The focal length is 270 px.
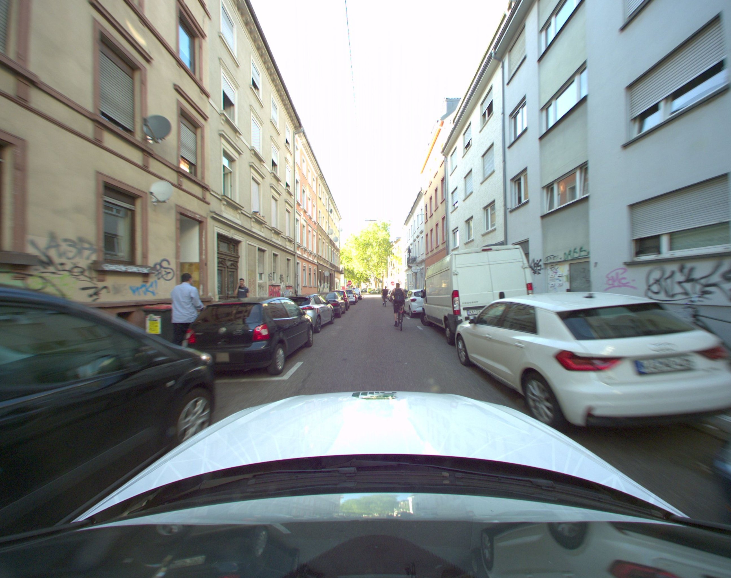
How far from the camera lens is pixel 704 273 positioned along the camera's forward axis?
482 centimetres

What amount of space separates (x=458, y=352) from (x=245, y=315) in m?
4.28

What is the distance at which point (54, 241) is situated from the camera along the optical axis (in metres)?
5.22

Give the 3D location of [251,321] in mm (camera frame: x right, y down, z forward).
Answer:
(-2138, 596, 4901)

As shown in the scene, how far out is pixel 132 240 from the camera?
23.4ft

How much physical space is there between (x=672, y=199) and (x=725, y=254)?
147cm

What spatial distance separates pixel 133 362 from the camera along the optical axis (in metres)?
2.17

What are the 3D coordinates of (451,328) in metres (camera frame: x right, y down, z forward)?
(2.13, 1.08, 7.20)

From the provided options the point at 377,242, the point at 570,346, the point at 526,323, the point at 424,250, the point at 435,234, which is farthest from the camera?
the point at 377,242

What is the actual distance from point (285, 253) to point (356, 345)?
13.5m

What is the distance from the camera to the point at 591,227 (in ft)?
23.7

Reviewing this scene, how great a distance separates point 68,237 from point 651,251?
12119mm

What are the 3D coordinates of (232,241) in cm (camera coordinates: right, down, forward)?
(-616, -203, 1218)

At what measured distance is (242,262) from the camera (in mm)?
12788

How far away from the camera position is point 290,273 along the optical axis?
2042cm

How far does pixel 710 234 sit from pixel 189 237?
13534mm

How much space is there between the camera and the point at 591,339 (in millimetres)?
2710

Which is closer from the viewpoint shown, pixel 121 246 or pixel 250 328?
pixel 250 328

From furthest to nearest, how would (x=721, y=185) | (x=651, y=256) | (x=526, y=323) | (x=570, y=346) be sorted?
(x=651, y=256) > (x=721, y=185) > (x=526, y=323) > (x=570, y=346)

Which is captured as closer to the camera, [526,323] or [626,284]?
[526,323]

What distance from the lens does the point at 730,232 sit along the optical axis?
4449 mm

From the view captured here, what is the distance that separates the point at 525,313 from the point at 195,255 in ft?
34.4
